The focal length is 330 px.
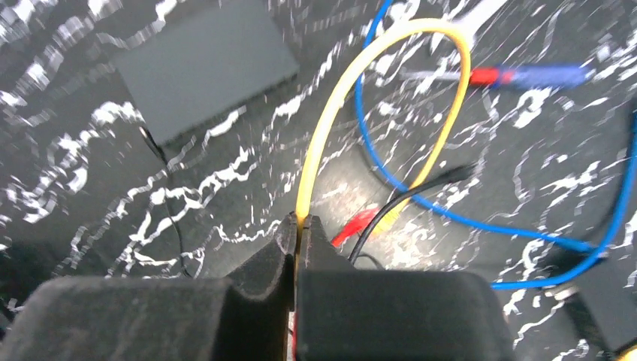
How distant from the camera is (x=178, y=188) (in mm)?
334

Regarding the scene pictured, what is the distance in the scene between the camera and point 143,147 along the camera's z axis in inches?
13.28

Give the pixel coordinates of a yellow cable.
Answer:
(331, 113)

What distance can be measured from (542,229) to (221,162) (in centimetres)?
33.7

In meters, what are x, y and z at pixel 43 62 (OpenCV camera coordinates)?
(-0.295, -0.129, 0.345)

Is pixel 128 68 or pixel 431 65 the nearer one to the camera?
pixel 128 68

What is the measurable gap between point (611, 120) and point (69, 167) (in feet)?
1.877

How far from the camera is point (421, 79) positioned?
0.344 metres

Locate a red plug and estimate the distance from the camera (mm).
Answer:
(356, 224), 328 mm

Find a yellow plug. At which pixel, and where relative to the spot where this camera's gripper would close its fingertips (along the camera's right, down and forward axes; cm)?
[386, 218], offset (7.6, 1.7, 17.9)

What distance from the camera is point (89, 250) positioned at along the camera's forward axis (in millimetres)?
329

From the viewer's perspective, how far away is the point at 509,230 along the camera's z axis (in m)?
0.328

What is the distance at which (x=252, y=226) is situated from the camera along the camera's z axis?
0.331 metres

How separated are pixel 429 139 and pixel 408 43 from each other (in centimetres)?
10.5

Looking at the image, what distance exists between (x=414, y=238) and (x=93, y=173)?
1.107 feet

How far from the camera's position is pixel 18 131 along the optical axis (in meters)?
0.339

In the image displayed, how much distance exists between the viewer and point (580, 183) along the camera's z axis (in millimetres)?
335

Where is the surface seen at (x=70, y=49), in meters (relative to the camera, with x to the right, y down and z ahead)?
(-0.267, -0.145, 0.346)
